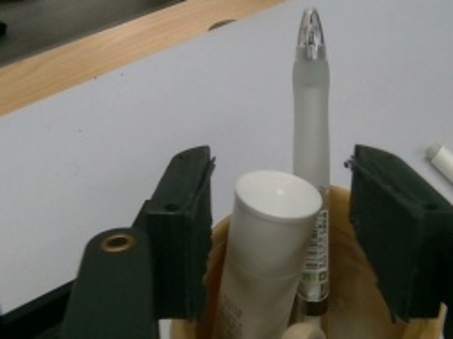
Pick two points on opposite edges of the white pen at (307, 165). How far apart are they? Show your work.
Actual span ≈ 1.1 cm
Endpoints: (295, 165), (329, 165)
Span in pixels = 329 − 295 = 34 px
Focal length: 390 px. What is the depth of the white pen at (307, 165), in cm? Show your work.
Distance from the camera = focal length × actual span / span in pixels = 390 × 1.1 / 34 = 12.6 cm
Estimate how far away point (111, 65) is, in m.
0.35
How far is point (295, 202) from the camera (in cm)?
11.0
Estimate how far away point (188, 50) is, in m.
0.33
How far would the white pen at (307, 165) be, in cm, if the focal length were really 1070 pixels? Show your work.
Distance from the camera = focal length × actual span / span in pixels = 1070 × 1.1 / 34 = 34.6 cm
